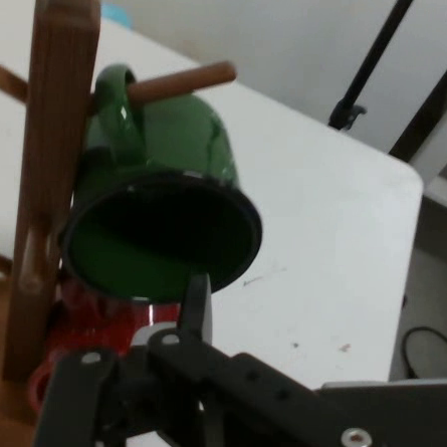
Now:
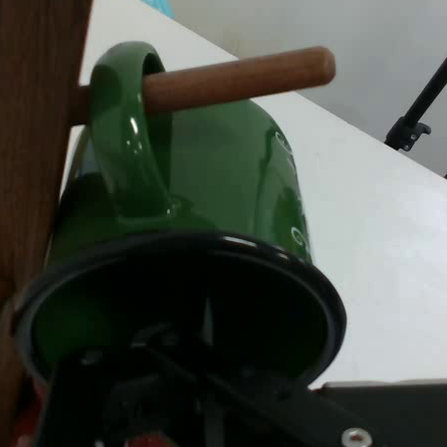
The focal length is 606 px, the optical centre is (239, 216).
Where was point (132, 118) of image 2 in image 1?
[122, 108]
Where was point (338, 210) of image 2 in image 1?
[285, 181]
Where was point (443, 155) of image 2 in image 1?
[386, 132]
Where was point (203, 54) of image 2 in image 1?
[163, 61]
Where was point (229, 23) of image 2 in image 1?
[184, 27]
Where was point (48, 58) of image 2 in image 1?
[74, 79]
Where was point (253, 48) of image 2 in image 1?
[208, 48]
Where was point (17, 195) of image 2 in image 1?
[55, 161]
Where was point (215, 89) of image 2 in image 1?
[168, 89]
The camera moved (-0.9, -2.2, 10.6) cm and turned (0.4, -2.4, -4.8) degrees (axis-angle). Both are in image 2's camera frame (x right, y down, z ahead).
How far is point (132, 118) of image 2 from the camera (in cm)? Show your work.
Same point in image 1: (122, 108)
Lens distortion: small
With the camera's turn undone = (122, 108) rotated by (-0.4, 2.4, 4.8) degrees = (157, 105)
Disparity in x = 157 - 132 = 25 px
Pixels from centre = 157 - 239 = -82 px
Depth = (focal length · move right - pixels from centre · move ahead) / disparity = (606 · (-0.9) - (-82) · 10.6) / 25 = (-545.4 - (-869.2)) / 25 = 323.8 / 25 = 13.0 cm
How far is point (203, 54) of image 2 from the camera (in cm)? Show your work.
Same point in image 1: (163, 61)
Lens distortion: small
With the camera's turn undone = (163, 61) rotated by (-0.4, 2.4, 4.8) degrees = (202, 61)
Disparity in y = 61 - 54 = 7 px, too small to triangulate
Depth ≈ 61.4 cm
